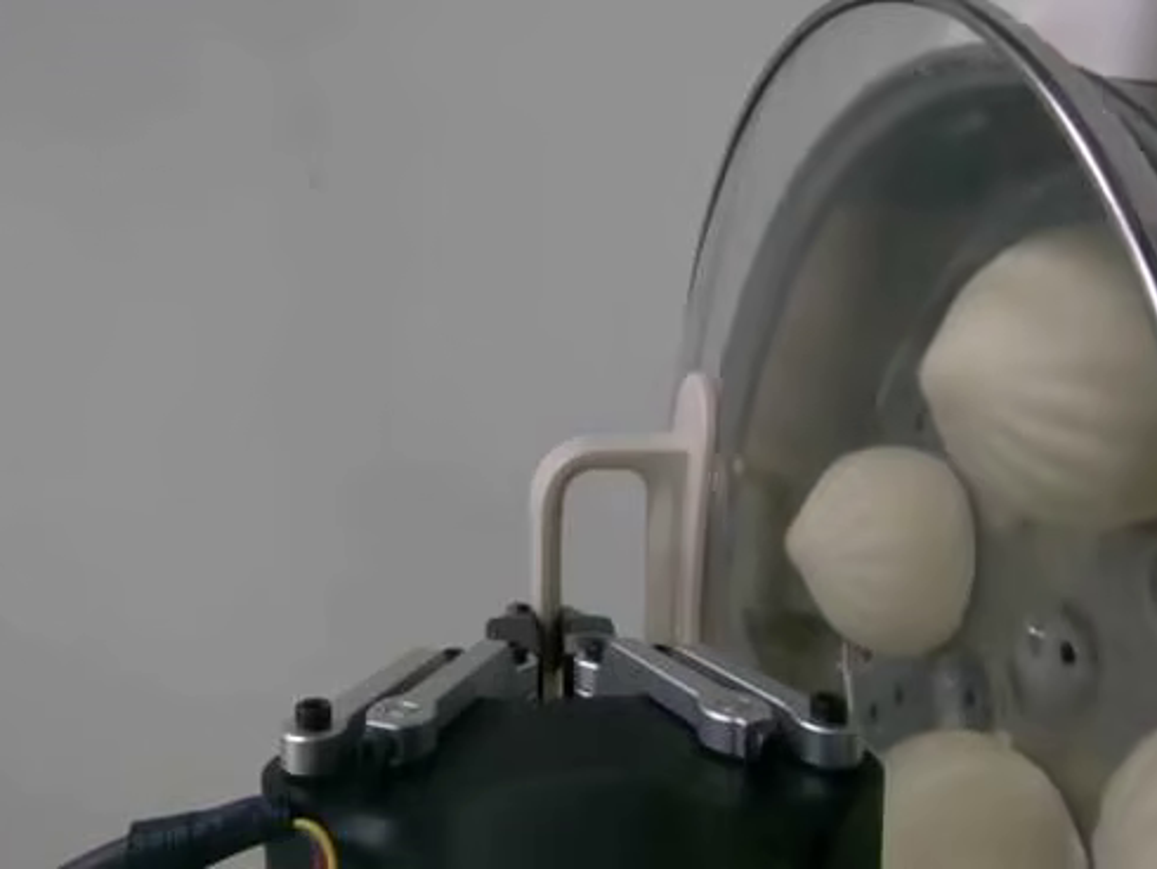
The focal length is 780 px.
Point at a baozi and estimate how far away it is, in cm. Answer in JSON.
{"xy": [879, 534], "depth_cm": 27.2}
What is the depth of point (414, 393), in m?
0.54
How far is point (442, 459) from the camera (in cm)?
54.8
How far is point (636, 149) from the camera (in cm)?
51.4
